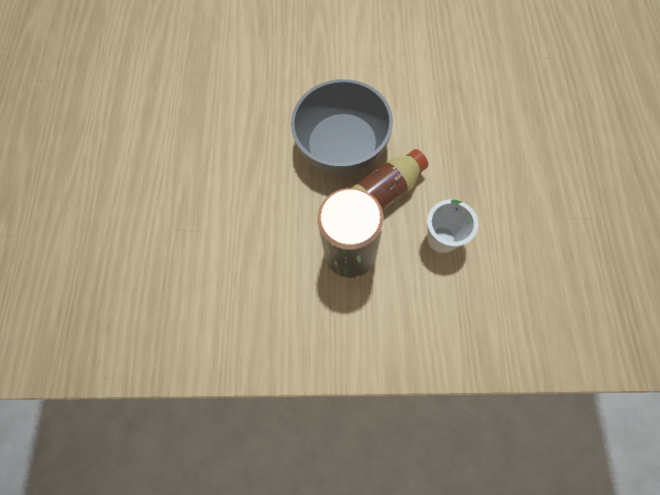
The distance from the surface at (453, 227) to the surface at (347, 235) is 0.18 m.
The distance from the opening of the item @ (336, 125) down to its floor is 0.05 m.
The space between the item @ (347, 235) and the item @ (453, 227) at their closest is 0.06 m.
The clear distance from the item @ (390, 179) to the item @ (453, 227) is 0.05 m.
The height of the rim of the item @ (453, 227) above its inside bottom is 0.05 m.
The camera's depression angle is 71°.
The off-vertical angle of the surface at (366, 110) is 23°.
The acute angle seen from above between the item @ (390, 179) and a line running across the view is 38°.
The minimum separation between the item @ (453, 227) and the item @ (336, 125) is 0.10 m.
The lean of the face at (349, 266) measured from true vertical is 0°.
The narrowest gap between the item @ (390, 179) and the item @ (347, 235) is 0.01 m.
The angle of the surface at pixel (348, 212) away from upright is 90°.
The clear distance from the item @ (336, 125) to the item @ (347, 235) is 0.06 m.
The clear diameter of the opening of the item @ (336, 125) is 0.12 m.
